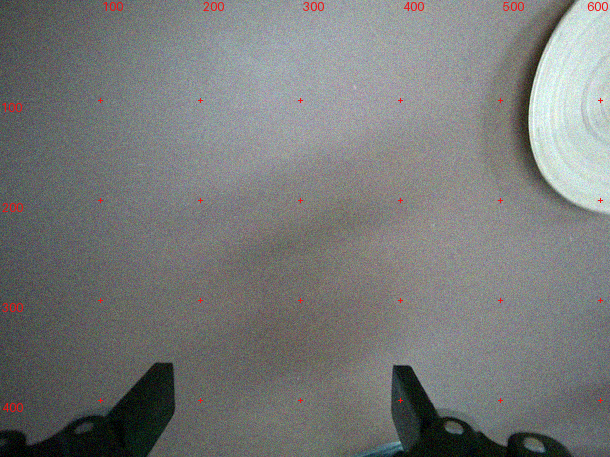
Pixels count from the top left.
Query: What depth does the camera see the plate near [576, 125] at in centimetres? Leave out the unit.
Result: 46.0
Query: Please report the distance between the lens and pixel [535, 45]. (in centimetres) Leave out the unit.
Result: 44.6
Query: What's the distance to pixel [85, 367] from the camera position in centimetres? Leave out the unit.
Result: 54.5
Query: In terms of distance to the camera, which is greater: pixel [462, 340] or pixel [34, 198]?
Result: pixel [462, 340]
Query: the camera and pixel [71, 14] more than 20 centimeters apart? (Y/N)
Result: Y
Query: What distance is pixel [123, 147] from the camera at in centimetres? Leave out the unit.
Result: 44.8
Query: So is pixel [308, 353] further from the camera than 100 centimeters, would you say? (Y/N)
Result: N
